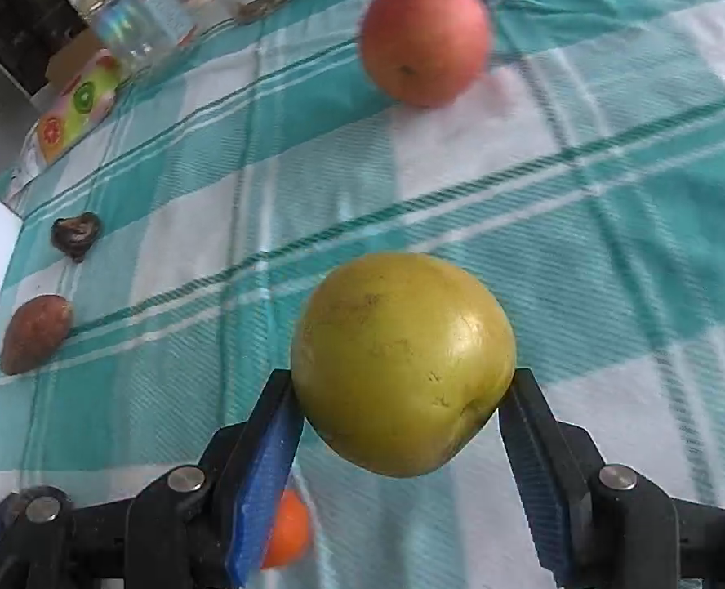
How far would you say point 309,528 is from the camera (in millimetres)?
165

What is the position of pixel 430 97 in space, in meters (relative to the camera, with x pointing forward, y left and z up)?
(0.234, -0.033, 0.097)

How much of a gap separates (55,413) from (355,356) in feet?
0.87

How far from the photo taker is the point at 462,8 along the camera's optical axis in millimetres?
201

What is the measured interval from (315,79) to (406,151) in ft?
0.38

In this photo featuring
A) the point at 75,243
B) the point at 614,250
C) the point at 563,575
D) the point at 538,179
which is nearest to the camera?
the point at 563,575

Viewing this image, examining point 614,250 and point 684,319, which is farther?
point 614,250

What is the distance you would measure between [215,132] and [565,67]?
0.776 feet

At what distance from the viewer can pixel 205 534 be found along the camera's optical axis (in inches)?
2.78

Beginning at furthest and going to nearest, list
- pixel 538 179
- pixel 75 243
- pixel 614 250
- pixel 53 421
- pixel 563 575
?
pixel 75 243 > pixel 53 421 > pixel 538 179 > pixel 614 250 > pixel 563 575

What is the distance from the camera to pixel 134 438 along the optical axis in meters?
0.23

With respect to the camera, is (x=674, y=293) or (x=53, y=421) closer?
(x=674, y=293)

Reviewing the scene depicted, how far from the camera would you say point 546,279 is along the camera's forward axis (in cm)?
17.8

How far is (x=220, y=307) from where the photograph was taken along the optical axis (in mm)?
241

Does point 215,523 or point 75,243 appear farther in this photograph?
point 75,243

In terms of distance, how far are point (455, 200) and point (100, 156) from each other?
1.203 ft

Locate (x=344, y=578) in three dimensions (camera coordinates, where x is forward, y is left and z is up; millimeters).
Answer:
(154, 8, -98)

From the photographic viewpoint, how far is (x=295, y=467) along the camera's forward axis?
0.601 feet

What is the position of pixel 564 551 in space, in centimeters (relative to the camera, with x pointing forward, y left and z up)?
(6.5, -3.0, -4.0)

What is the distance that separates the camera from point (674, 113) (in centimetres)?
18.2

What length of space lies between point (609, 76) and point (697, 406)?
163 mm

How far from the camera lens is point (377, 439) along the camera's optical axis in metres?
0.09

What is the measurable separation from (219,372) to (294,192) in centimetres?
10.2
